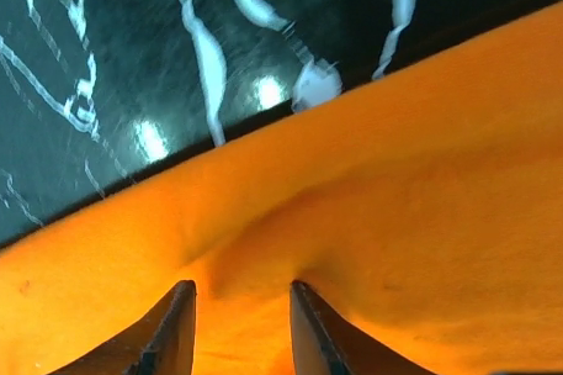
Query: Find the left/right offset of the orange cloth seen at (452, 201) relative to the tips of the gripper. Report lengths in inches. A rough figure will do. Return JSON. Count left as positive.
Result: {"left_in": -2}
